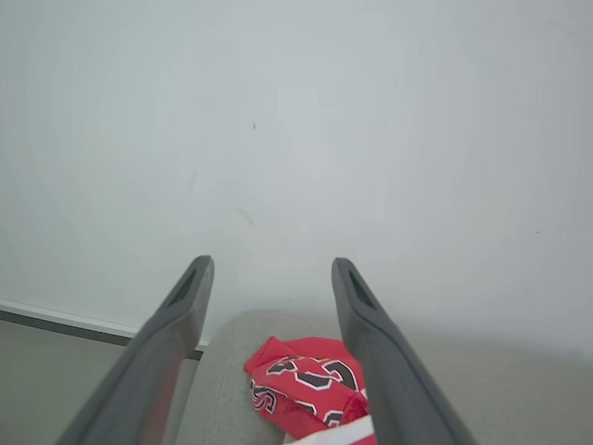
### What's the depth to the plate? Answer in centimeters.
I can't find the plate in this picture.

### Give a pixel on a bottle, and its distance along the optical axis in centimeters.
I can't answer that: there isn't a bottle in the photo.

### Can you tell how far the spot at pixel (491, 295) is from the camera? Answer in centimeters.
about 64.4 cm

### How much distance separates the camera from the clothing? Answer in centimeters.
about 29.5 cm

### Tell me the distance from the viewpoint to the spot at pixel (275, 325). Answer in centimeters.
about 47.1 cm

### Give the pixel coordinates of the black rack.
I can't see the black rack here.

